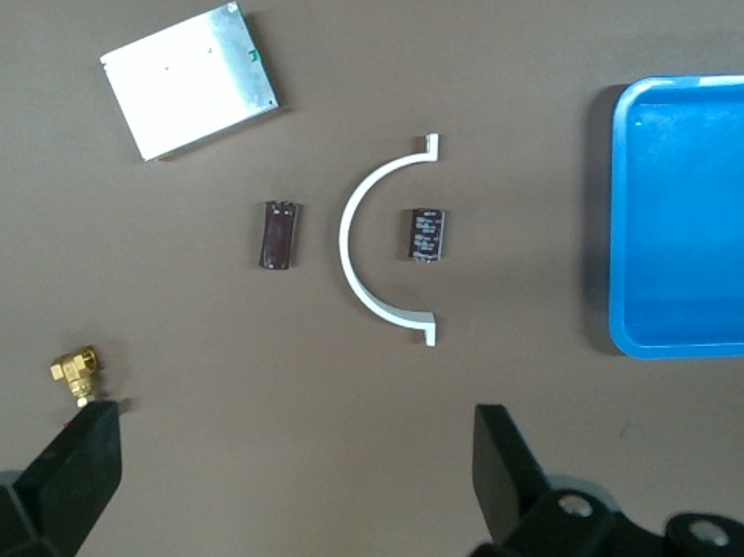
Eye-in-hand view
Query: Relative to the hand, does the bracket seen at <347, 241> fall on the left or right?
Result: Right
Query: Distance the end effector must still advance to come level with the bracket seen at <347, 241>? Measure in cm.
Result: 42 cm
